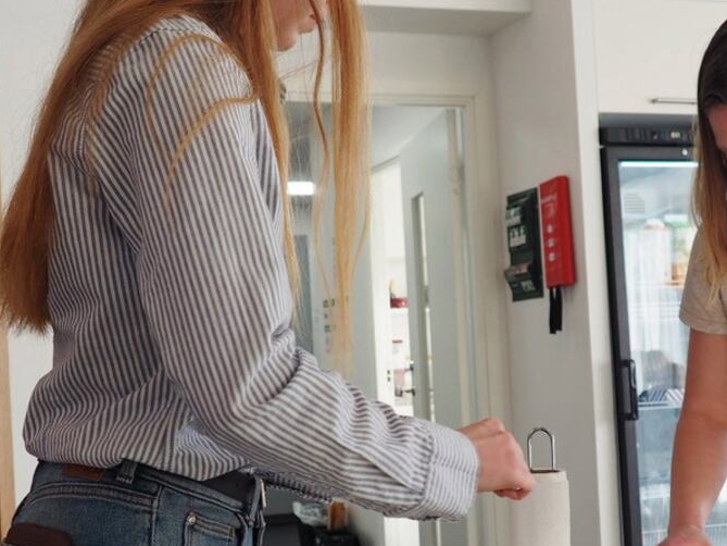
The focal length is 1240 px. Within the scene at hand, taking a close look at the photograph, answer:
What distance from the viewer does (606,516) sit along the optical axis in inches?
167

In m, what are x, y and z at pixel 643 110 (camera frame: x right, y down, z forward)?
(0.98, -0.57, 4.39)

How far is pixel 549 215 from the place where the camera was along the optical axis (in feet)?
14.6

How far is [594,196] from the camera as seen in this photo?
4.30m

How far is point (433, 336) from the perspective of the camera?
17.6 ft

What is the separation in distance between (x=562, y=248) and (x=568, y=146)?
355 millimetres

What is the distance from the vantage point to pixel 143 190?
849 mm

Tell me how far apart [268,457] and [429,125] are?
4.52 meters

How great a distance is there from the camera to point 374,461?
2.81ft

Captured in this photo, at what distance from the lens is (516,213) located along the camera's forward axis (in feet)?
15.5

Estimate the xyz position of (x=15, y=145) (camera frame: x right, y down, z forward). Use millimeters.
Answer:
(-1067, -389, 3842)

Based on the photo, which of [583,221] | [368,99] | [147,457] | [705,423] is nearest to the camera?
[147,457]

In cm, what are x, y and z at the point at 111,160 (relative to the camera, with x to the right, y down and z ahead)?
(-18, -8, 89)

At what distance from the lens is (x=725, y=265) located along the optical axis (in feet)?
5.10

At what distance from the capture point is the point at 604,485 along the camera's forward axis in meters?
4.23

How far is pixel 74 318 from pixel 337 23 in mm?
313

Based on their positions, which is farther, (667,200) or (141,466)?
(667,200)

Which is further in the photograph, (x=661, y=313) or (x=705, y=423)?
(x=661, y=313)

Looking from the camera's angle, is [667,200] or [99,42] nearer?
[99,42]

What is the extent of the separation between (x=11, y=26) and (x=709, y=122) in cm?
288

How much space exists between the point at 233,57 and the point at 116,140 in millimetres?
102

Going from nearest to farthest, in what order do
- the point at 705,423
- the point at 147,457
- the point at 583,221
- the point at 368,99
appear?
the point at 147,457
the point at 368,99
the point at 705,423
the point at 583,221

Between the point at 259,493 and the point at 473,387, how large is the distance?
399cm
